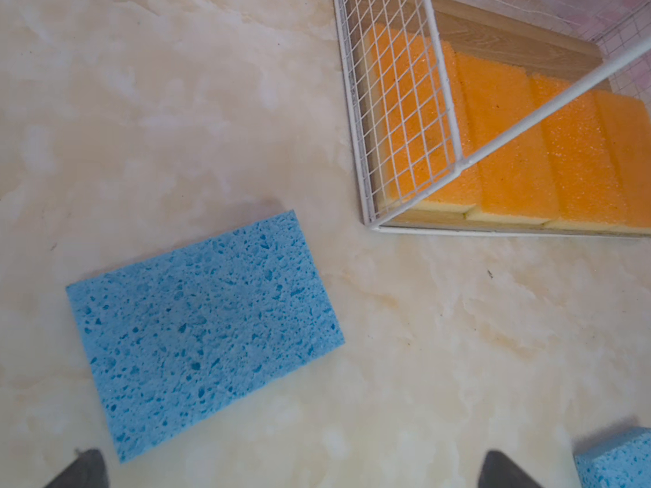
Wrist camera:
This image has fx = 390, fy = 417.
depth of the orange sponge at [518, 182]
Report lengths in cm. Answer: It's about 27.1 centimeters away.
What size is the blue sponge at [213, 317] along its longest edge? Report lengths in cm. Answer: Looks like 11.8 centimeters.
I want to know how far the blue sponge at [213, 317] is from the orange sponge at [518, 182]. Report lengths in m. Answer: Approximately 0.226 meters.
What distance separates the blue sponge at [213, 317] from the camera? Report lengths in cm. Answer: It's 19.1 centimeters away.
